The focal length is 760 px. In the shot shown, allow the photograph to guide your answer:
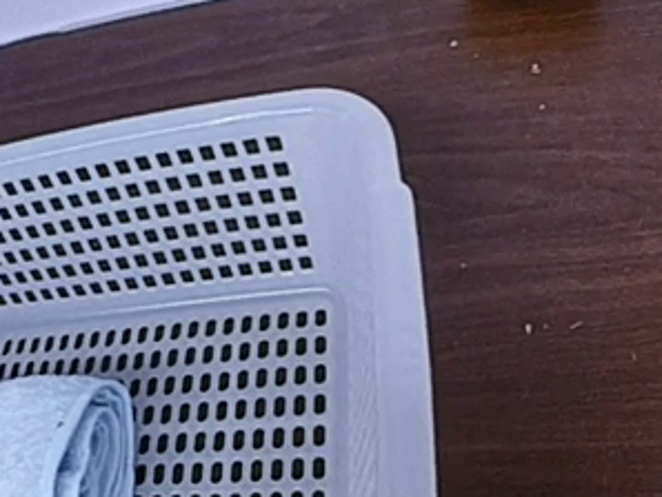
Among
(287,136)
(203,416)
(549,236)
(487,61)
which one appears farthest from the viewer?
(487,61)

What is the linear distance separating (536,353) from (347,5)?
0.305 metres

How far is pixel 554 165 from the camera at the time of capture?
41.0 cm

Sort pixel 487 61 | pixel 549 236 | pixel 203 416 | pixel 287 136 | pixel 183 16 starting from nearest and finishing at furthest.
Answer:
pixel 287 136 < pixel 203 416 < pixel 549 236 < pixel 487 61 < pixel 183 16

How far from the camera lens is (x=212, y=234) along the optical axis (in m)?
0.367

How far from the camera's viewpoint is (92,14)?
0.613 m

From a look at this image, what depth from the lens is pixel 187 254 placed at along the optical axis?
375 mm

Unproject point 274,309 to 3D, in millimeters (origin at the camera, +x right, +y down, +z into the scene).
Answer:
(-29, 31, 382)

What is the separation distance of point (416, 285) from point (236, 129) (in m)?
0.121

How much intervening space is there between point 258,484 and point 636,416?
0.174m

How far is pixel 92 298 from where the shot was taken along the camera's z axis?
1.294ft

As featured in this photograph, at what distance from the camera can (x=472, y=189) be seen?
0.410 metres

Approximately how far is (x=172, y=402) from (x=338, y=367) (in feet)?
0.276

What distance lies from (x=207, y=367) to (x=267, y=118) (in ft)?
0.421

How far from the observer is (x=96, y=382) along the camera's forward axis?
1.050 feet

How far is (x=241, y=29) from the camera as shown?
540 millimetres

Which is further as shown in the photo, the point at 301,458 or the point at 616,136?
the point at 616,136

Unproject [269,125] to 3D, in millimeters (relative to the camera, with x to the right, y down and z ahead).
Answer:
(-26, -54, 327)

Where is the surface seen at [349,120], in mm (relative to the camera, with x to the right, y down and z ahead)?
(8, -53, 310)

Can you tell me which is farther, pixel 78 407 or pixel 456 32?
pixel 456 32

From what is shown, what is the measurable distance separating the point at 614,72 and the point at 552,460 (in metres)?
0.255

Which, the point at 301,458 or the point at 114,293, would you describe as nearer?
the point at 301,458

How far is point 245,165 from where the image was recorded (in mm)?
341
